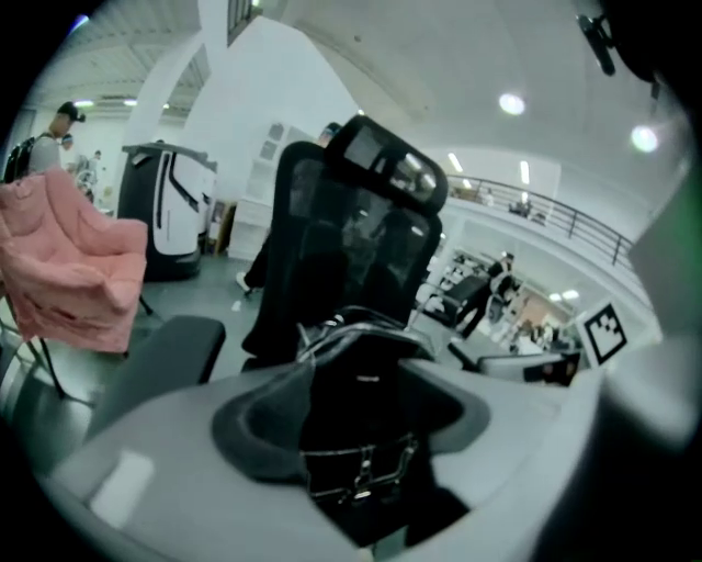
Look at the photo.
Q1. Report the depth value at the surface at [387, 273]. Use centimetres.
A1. About 46.7 centimetres.

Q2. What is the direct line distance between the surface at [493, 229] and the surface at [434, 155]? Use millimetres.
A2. About 2956 millimetres.

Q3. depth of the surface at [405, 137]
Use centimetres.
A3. About 420.1 centimetres.

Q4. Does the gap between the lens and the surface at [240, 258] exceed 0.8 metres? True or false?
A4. True.

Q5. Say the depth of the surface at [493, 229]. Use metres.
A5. About 3.421 metres.

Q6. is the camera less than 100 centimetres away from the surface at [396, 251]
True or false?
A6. True.

